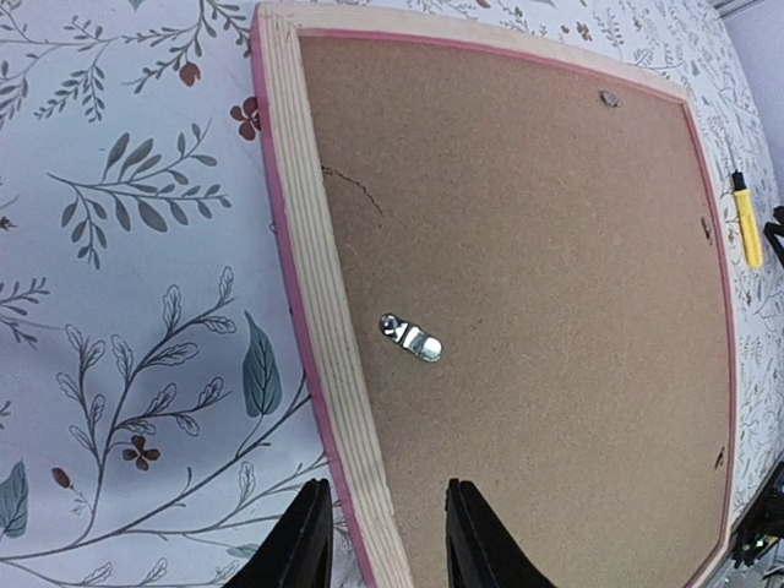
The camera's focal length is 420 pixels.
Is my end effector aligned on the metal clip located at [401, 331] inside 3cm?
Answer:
Yes.
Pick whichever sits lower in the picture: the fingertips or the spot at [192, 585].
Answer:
The spot at [192, 585].
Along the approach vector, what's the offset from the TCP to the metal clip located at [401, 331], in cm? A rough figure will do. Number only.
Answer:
6
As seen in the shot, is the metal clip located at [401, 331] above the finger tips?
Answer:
Yes.
